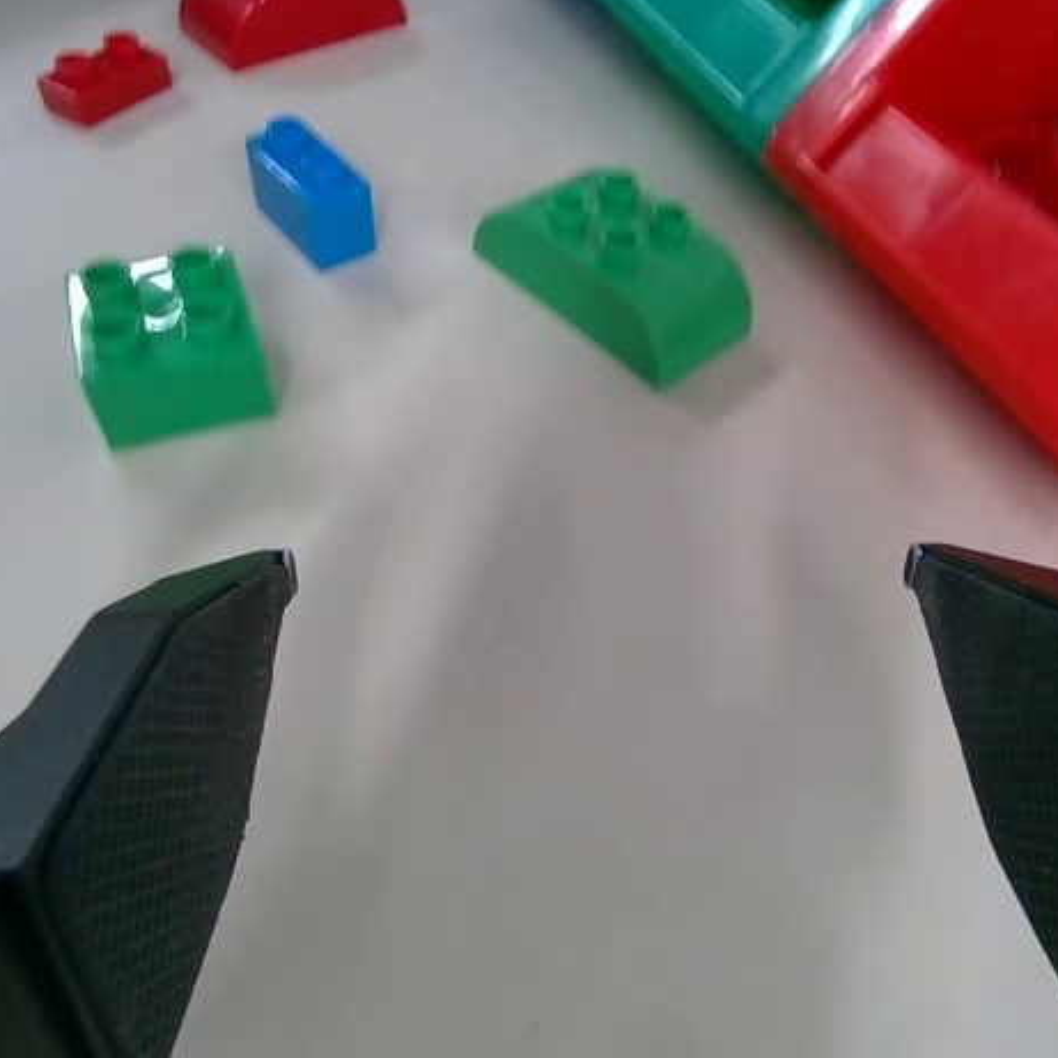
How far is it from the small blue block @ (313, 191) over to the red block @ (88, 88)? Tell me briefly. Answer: 8.7 cm
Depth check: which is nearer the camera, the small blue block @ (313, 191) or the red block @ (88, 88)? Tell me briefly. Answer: The small blue block is closer.
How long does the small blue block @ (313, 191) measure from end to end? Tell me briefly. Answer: It's about 3.8 cm long.
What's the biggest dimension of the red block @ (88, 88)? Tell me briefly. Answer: About 3.3 cm, I think.
